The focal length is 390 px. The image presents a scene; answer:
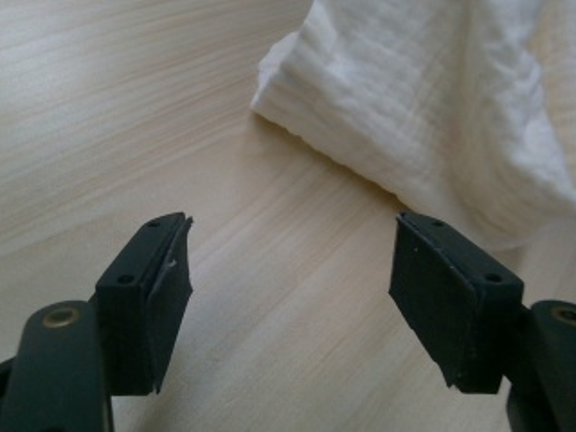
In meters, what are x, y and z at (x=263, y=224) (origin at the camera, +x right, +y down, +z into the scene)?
(-0.011, 0.003, 0.165)

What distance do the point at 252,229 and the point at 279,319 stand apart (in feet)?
0.13

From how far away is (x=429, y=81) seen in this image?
0.566ft

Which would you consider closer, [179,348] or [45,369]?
[45,369]

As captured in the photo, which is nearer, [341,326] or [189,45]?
[341,326]

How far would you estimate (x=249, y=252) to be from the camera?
0.15 meters

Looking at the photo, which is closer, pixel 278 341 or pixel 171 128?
pixel 278 341

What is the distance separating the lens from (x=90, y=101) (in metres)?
0.17

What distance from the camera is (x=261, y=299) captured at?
0.15m

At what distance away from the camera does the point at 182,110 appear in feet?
0.62

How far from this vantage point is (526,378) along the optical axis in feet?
0.22

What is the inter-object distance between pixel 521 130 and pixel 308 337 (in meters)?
0.12

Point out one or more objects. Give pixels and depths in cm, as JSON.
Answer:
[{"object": "cloth", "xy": [450, 117], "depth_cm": 17.6}]

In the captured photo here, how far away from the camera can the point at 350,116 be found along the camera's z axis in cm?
17.1

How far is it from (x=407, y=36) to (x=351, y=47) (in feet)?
0.08

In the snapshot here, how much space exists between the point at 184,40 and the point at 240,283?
152 mm

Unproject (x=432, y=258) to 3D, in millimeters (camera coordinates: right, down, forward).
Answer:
(30, 9, 85)

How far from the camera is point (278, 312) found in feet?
0.47
